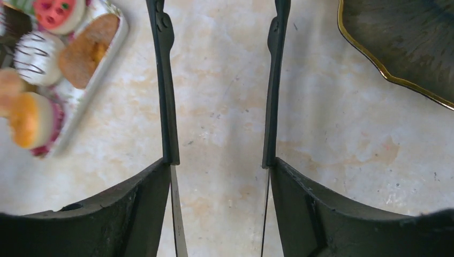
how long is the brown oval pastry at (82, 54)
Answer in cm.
Somewhere around 8.9 centimeters.
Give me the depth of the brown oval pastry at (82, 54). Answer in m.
0.267 meters.
